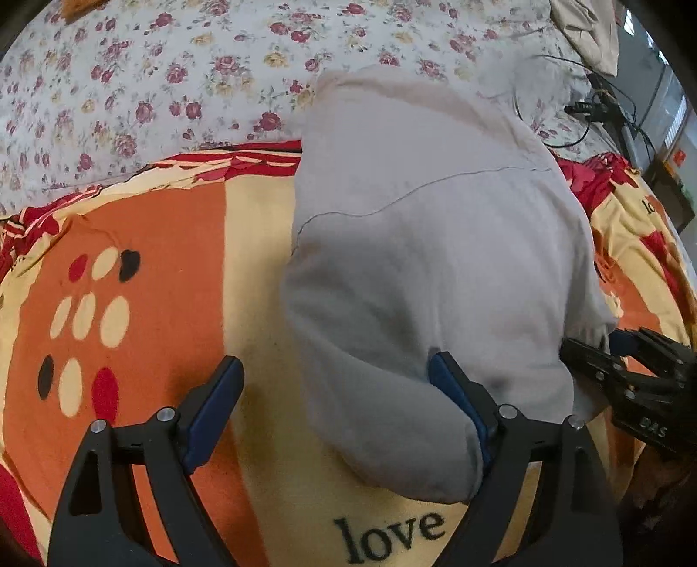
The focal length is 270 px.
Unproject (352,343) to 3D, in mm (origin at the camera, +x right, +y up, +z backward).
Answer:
(6, -22, -104)

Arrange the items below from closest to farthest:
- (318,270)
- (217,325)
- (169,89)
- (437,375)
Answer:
(437,375) < (318,270) < (217,325) < (169,89)

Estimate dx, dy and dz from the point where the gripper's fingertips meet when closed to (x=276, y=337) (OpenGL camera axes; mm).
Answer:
(-31, 8, -8)

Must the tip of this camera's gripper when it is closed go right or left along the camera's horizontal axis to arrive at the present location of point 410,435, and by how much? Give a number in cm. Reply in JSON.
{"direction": "right", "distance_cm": 2.4}

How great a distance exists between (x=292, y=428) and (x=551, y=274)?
166 mm

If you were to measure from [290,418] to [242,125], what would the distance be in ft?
0.97

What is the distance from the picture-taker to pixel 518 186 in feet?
0.43

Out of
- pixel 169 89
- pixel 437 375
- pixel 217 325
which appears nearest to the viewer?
pixel 437 375

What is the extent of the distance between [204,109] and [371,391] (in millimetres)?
319

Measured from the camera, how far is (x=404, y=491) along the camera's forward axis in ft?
0.23

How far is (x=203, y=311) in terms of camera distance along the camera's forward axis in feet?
0.47

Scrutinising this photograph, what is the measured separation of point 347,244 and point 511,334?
9.7 centimetres

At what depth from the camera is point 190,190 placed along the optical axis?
0.22 meters

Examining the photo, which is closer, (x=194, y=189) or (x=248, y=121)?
(x=194, y=189)

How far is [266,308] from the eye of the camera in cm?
14.9

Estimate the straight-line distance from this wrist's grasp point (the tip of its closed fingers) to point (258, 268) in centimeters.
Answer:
7.6

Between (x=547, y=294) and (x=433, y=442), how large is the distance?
0.380ft

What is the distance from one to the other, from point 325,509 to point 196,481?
6.1 cm

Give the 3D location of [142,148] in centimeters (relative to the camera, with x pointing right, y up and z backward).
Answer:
(-23.3, 16.7, -22.8)

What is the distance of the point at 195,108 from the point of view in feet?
0.73

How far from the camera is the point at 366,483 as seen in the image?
94mm

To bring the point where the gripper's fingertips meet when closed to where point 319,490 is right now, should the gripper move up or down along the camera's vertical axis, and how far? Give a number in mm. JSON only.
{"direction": "down", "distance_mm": 52}

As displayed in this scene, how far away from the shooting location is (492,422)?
0.206 feet

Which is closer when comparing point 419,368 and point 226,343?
point 419,368

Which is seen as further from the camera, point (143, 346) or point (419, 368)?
point (143, 346)

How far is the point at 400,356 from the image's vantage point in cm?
10.5

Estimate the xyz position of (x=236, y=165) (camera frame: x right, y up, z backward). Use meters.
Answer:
(-0.106, 0.130, -0.250)
